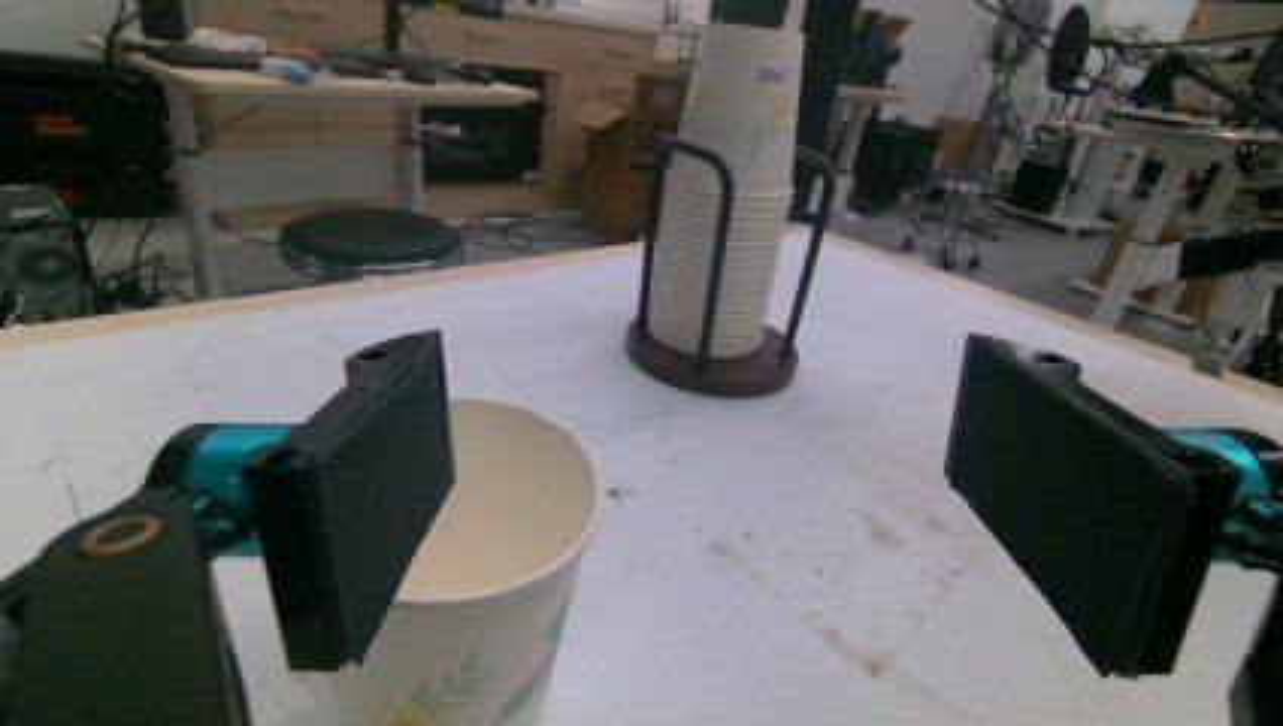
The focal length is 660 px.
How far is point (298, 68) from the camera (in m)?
1.258
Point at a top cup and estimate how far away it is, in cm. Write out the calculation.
Pixel: (745, 80)
Endpoints: (684, 104), (796, 113)
Apparent size = √((796 − 684)² + (113 − 104)²) = 112 px
Actual size ≈ 5.8 cm
Distance from the camera = focal length × actual size / apparent size = 660 × 5.8 / 112 = 34.2 cm
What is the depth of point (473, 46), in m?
2.484
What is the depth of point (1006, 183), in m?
4.562
